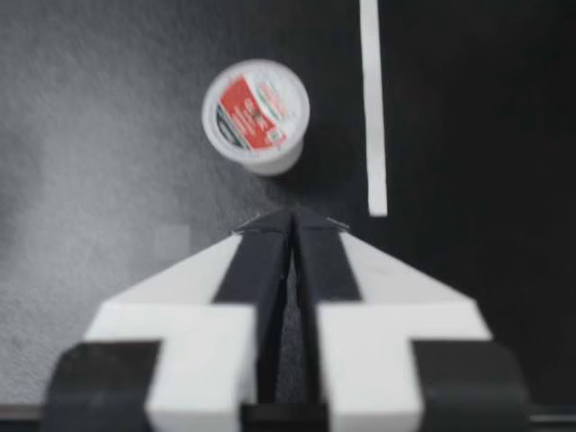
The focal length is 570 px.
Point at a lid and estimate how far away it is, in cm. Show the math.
Position in the image: (256, 105)
Opposite edges: (202, 112), (309, 112)
Size in the image = 309 - 202 = 107 px
Actual size ≈ 4.9 cm
Distance from the camera = focal length · actual size / size in the image = 570 · 4.9 / 107 = 26.1 cm
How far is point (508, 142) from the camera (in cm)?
28.9
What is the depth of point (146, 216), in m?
0.302
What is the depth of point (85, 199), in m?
0.308
